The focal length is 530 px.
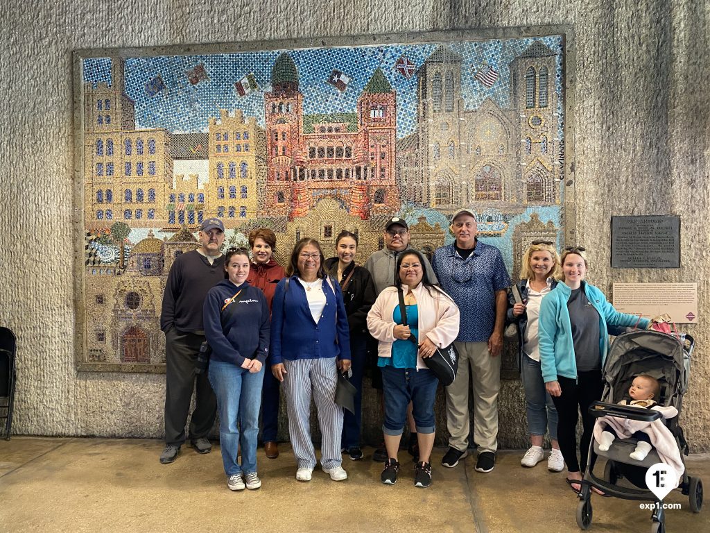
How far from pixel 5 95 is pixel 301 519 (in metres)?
4.50

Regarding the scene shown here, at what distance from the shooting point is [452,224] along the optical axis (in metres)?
4.16

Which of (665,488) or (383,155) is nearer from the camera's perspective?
(665,488)

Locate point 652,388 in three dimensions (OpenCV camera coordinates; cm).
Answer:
(180, 74, 319)

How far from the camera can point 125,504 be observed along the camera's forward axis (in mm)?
3443

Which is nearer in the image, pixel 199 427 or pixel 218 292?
pixel 218 292

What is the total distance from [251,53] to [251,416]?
306cm

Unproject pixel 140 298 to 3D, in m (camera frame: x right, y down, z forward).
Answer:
(-1.91, 0.29, 4.70)

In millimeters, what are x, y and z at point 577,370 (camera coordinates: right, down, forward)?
(1505, 705, 3564)

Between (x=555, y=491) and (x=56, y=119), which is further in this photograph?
(x=56, y=119)

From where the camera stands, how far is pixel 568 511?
329 cm

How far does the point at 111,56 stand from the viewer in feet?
15.5

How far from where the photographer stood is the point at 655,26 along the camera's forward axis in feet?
14.1

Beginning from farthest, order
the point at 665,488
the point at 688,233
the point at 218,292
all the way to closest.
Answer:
1. the point at 688,233
2. the point at 218,292
3. the point at 665,488

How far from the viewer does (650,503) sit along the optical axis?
3.37 metres

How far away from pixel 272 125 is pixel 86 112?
5.63 ft

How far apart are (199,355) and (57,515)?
128cm

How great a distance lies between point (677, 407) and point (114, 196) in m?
4.63

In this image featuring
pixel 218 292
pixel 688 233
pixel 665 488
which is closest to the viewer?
pixel 665 488

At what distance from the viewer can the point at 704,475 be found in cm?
385

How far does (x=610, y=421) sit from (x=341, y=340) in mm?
1781

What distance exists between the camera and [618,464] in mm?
3123

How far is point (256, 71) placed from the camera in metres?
4.62
